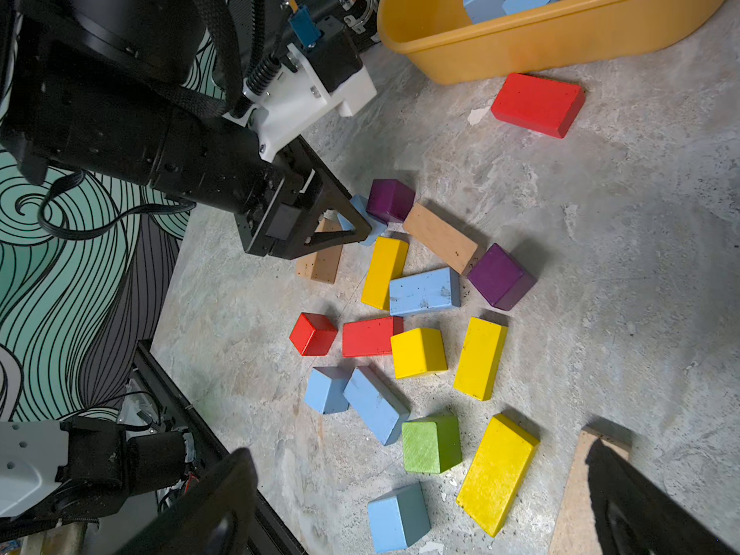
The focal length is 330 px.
If a detector's box slid from the purple cube at pixel (502, 280) onto the yellow bar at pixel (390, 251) by mistake, did it slide right or left?
Left.
Viewing this image upside down (turned, not mirrored), which side of the yellow bar is the purple cube at pixel (502, 280) on, right or left?
Left.
